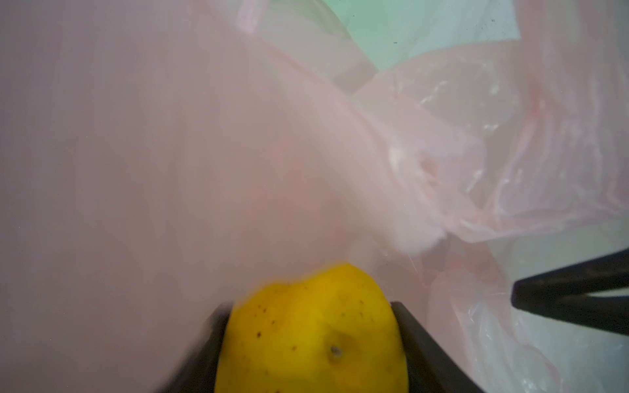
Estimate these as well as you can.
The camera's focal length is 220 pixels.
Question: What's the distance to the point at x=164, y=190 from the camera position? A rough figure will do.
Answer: It's 16 cm away.

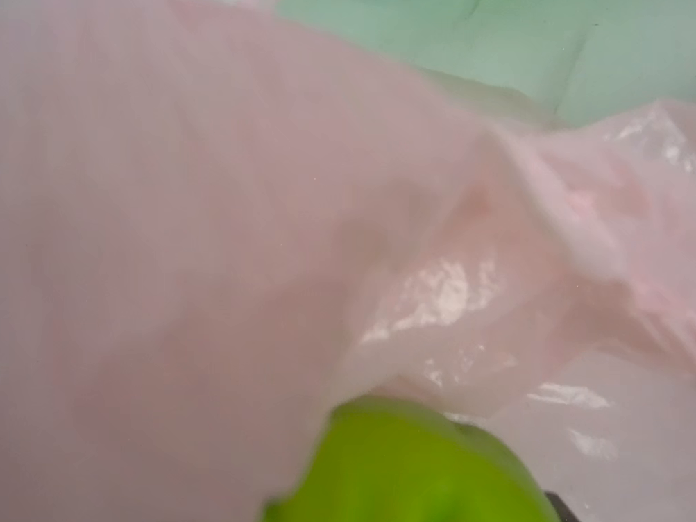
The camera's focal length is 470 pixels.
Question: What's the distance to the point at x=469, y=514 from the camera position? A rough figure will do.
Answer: It's 6 cm away.

